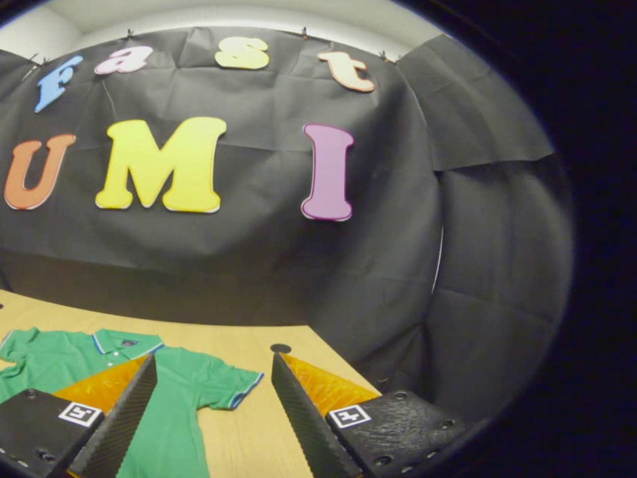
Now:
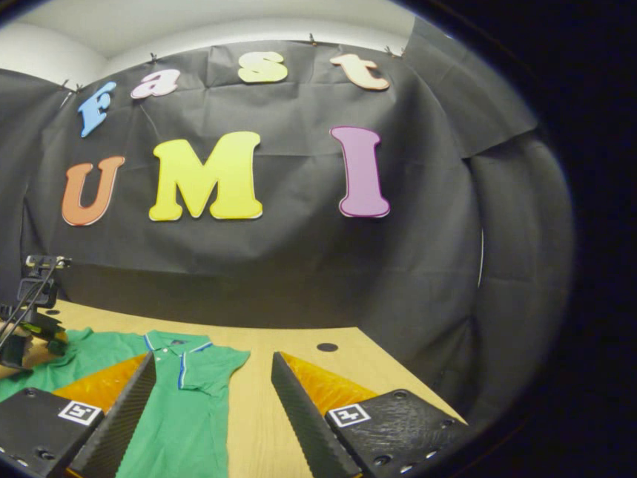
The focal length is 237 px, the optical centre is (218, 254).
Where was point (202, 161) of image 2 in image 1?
[159, 146]
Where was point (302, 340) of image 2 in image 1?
[255, 341]
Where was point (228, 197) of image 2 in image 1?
[183, 187]
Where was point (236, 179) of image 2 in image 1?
[195, 169]
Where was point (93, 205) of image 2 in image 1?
[37, 187]
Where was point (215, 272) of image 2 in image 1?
[164, 267]
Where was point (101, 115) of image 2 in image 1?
[60, 90]
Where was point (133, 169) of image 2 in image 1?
[83, 150]
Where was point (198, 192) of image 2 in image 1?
[151, 179]
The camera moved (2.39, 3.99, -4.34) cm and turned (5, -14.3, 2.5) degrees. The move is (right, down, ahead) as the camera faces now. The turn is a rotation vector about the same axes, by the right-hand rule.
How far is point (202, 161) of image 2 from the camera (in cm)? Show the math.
Same point in image 1: (159, 146)
Lens distortion: too large to triangulate
Estimated depth ≈ 67.3 cm
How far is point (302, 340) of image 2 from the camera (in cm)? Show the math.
Same point in image 1: (255, 341)
Lens distortion: too large to triangulate
Estimated depth ≈ 56.5 cm
